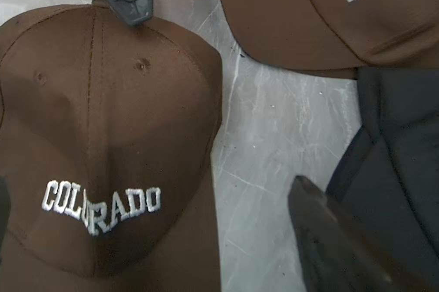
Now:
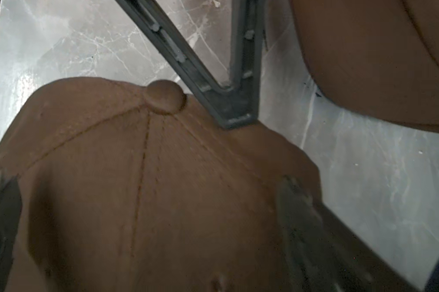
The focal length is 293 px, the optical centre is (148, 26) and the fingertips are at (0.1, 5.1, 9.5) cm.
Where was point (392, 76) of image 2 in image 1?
[294, 34]
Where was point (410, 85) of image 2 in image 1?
[308, 39]
